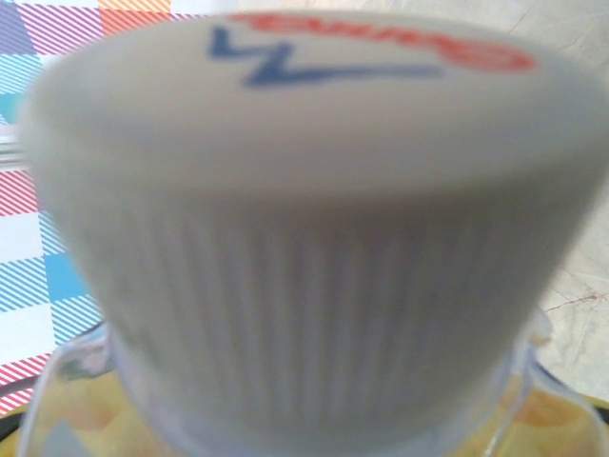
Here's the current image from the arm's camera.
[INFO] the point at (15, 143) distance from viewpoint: 0.69 m
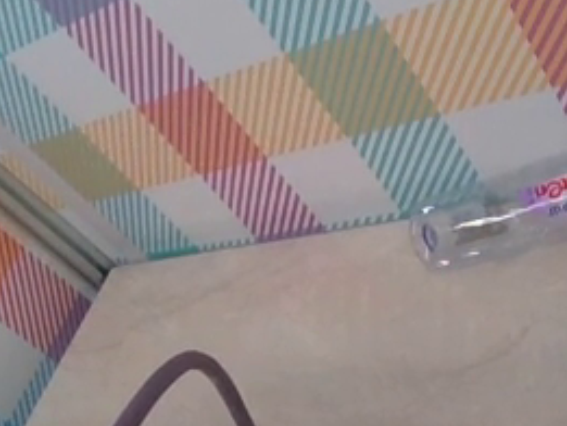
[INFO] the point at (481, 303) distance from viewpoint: 0.59 m
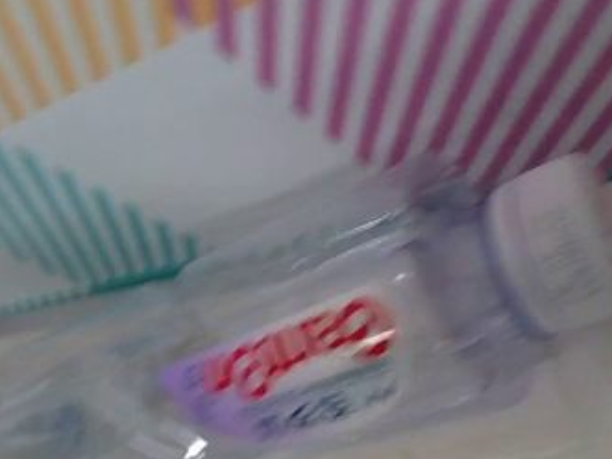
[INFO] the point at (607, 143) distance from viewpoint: 0.17 m
